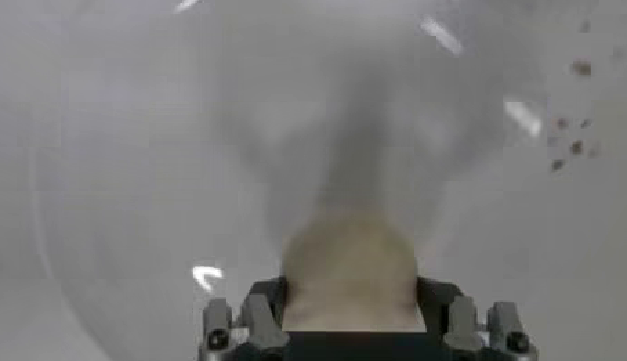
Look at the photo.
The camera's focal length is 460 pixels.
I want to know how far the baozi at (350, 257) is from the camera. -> ~23.4 cm.
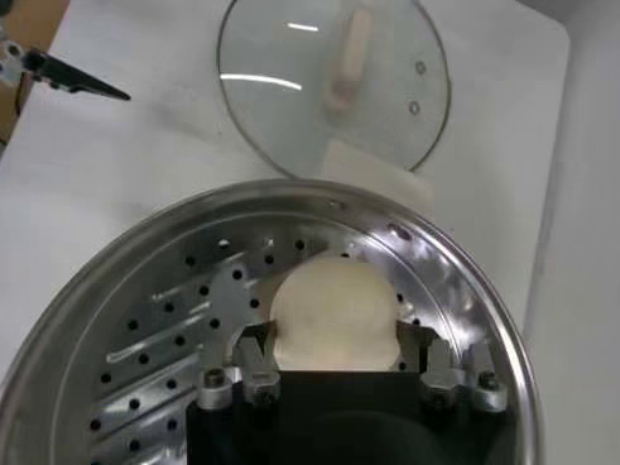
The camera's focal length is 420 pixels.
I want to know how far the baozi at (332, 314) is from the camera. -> ~23.7 cm.
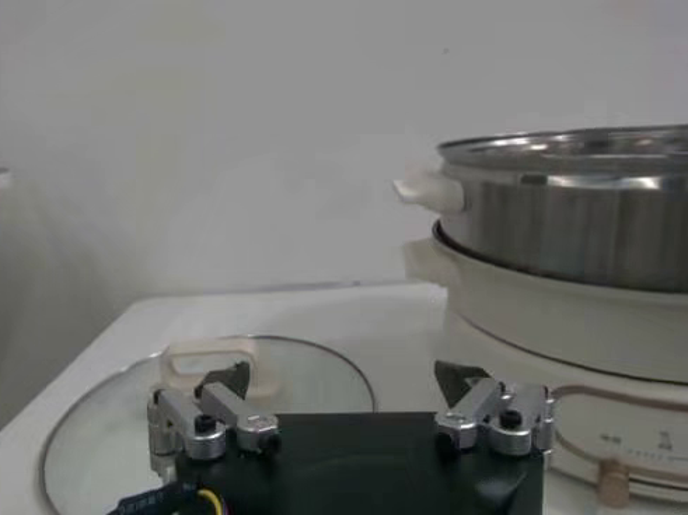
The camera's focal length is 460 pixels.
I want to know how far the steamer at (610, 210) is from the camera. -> ~26.0 cm.
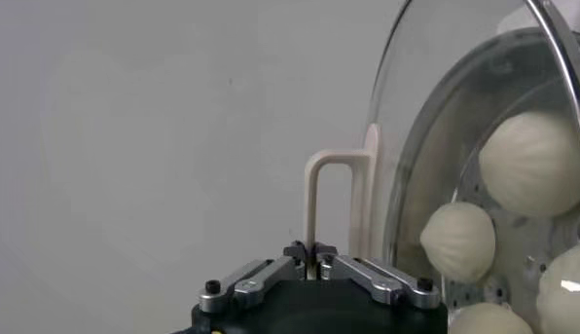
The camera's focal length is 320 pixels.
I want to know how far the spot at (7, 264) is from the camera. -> ~53.3 cm.
